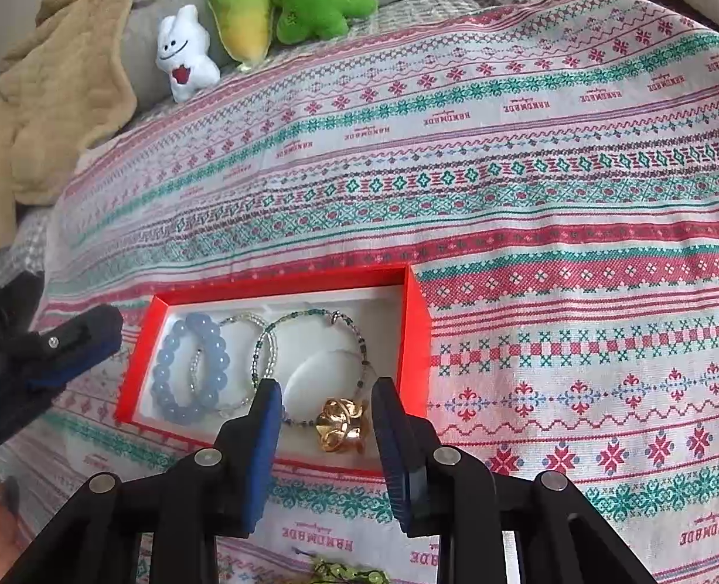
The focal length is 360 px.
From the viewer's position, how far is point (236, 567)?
157 millimetres

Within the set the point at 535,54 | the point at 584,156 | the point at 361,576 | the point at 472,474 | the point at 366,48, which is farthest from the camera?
the point at 366,48

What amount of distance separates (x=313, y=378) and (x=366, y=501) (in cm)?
6.8

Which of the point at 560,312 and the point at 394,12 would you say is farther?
the point at 394,12

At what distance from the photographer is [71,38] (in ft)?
1.717

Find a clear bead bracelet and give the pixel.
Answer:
[270,349]

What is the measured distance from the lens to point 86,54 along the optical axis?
21.25 inches

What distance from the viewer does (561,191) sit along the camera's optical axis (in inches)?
7.98

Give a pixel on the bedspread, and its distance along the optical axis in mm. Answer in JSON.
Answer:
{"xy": [589, 212], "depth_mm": 188}

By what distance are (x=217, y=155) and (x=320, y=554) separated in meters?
0.389

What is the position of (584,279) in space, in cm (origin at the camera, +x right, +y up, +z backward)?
(12.5, 0.7, -17.2)

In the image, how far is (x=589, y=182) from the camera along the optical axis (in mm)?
202

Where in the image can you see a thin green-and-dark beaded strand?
(311, 312)

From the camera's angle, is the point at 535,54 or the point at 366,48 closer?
the point at 535,54

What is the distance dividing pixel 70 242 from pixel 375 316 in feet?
2.033

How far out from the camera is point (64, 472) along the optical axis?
0.227 metres

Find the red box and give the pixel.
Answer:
(416, 330)

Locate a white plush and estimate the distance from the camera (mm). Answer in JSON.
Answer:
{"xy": [183, 55], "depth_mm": 475}

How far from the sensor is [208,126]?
382 mm

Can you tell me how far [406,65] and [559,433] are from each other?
0.327m

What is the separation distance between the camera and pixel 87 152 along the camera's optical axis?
20.24 inches

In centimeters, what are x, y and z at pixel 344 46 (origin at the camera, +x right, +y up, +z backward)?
(-1.1, 27.9, -34.2)

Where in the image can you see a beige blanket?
(44,96)
